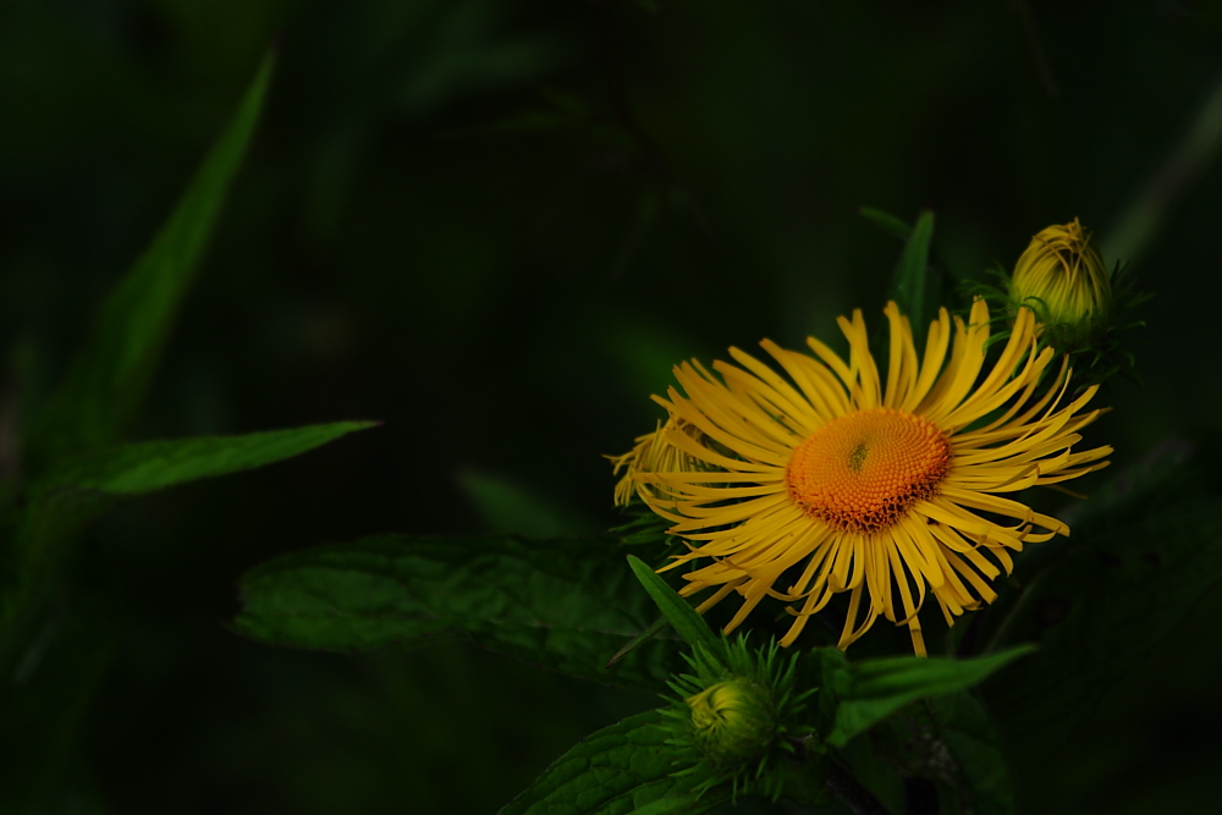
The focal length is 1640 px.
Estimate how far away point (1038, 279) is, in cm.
14.0
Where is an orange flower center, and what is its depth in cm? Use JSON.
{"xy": [868, 468], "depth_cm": 14.2}
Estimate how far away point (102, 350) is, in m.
0.192
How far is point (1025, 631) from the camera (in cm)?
15.8
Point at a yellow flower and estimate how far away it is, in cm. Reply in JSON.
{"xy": [865, 469], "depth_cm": 14.2}
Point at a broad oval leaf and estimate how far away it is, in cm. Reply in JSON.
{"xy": [466, 601], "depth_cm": 15.4}
